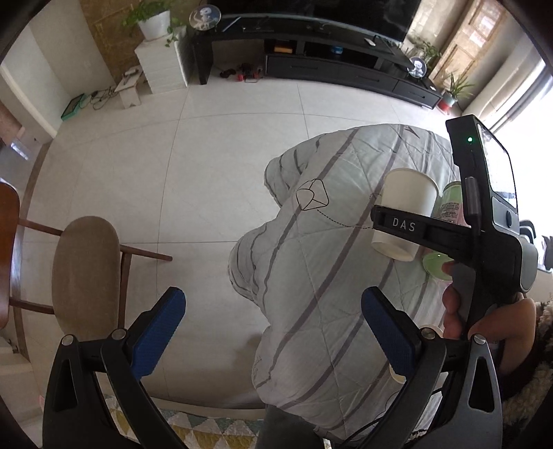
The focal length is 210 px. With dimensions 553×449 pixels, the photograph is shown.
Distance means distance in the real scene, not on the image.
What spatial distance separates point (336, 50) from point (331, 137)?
4.691 ft

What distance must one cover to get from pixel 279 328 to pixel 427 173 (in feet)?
1.029

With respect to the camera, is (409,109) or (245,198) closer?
(245,198)

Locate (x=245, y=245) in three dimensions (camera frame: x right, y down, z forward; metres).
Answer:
(-0.040, 0.029, 0.335)

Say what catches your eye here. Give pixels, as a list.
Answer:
- wooden chair [83,276]

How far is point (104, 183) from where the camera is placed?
0.983 m

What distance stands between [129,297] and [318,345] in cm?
99.8

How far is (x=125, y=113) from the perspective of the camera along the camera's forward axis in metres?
1.141

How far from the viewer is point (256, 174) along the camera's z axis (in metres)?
1.040

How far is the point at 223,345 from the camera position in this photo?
2.638 feet

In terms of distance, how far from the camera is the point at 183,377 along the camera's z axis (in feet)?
2.411

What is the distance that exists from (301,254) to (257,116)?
45.95 inches

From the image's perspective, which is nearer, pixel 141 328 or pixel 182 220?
pixel 141 328

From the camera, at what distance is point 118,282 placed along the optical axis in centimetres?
46.5

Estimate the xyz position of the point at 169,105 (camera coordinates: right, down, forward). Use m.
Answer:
(-0.692, -0.828, 1.161)

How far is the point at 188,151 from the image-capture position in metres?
1.059

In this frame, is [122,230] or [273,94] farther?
[273,94]

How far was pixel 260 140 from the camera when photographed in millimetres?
1102
